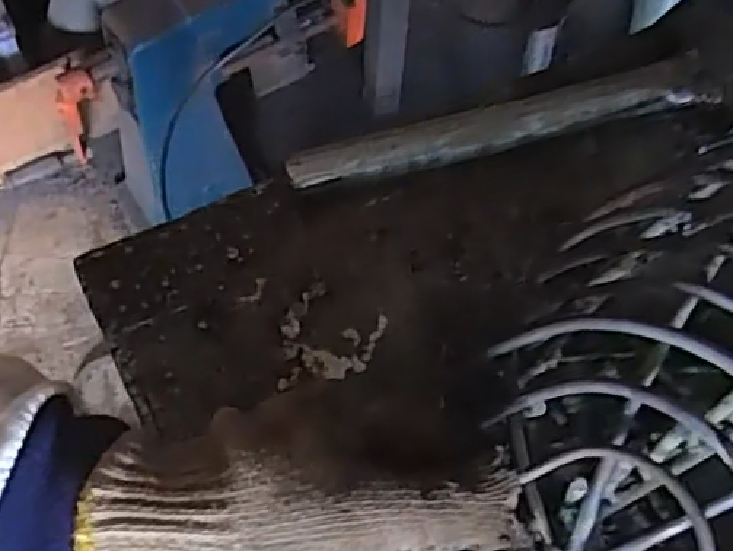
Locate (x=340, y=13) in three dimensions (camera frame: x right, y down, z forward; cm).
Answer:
(-3.7, -36.7, 117.6)

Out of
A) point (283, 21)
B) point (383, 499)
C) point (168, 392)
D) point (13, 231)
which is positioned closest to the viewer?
point (383, 499)

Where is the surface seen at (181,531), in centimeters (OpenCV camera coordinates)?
(-5.5, 7.6, 24.5)

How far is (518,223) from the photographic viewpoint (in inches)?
16.09

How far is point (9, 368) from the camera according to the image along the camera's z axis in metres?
0.280

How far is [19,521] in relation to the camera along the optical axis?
0.239 meters

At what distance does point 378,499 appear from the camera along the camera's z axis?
0.839ft

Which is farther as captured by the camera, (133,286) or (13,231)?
(13,231)

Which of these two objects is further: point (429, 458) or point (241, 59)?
point (241, 59)

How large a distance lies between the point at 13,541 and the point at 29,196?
1.288m

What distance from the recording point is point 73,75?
108.6 cm

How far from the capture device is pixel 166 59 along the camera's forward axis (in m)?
1.104

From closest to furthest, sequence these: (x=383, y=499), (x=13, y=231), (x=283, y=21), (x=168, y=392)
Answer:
(x=383, y=499), (x=168, y=392), (x=283, y=21), (x=13, y=231)

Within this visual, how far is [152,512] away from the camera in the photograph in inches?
9.70

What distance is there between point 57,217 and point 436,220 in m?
1.171

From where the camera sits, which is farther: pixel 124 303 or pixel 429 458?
pixel 124 303

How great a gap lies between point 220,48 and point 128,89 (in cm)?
13.6

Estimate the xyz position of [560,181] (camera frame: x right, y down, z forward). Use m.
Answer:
(0.097, -0.047, 0.421)

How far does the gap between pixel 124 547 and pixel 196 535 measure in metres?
0.021

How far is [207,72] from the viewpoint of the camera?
1160mm

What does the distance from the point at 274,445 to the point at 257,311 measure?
0.122m

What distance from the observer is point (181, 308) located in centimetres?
37.3

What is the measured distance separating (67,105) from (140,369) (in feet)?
2.839
